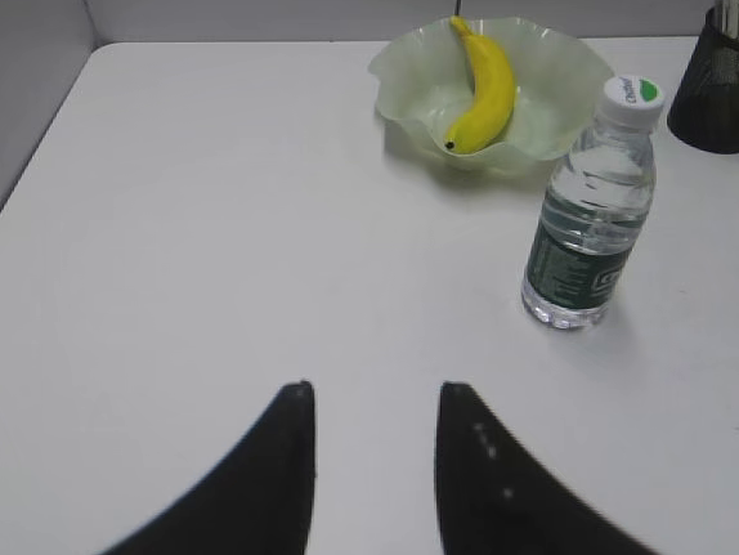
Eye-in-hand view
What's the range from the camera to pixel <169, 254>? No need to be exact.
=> 48 cm
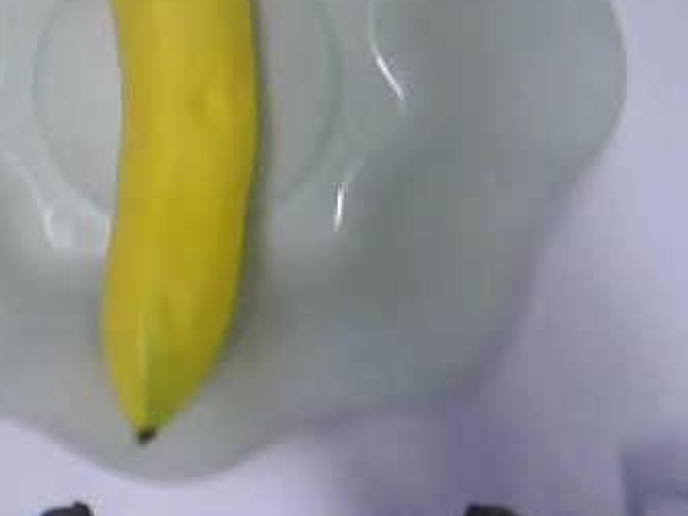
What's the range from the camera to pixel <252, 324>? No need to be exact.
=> 28 cm
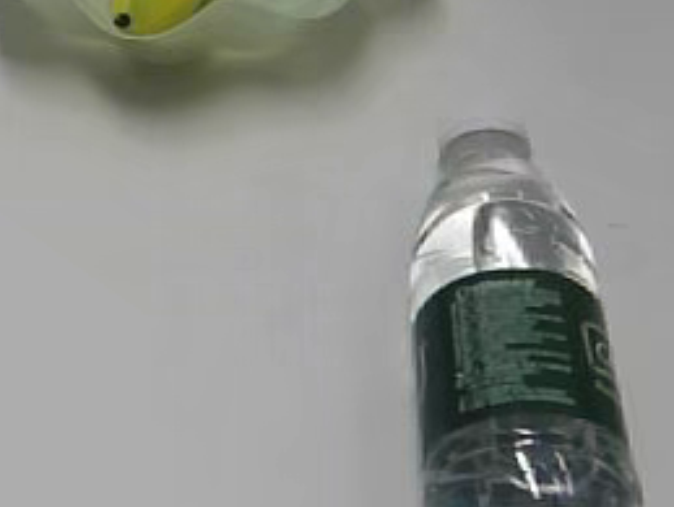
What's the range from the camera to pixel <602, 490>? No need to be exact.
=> 36 cm
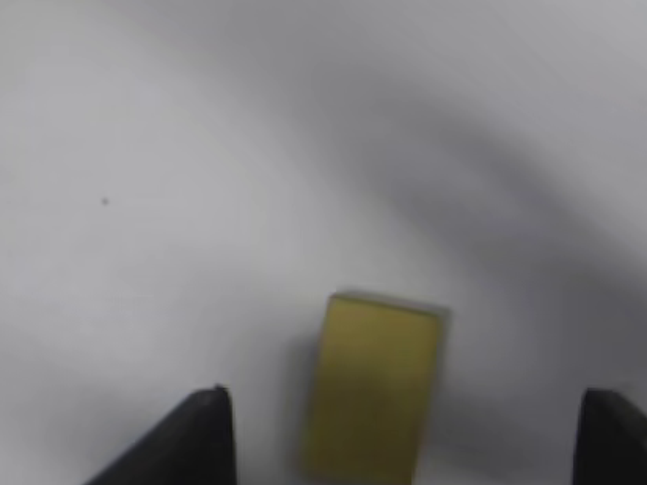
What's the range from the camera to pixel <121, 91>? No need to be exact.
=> 15 cm
